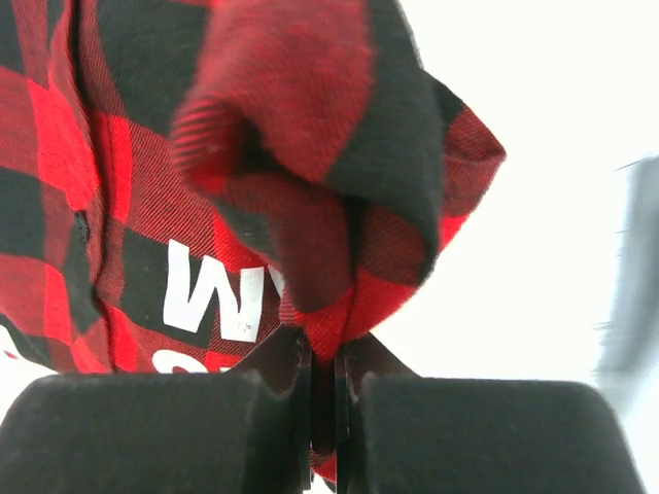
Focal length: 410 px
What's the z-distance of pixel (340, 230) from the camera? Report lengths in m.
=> 0.094 m
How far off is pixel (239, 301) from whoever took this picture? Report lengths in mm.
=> 139 mm
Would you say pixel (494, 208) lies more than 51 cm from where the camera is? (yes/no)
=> no
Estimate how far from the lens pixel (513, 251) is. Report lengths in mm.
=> 223 mm
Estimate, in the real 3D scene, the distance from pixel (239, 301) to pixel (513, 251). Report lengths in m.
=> 0.157 m
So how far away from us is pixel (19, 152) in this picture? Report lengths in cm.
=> 16.4 cm
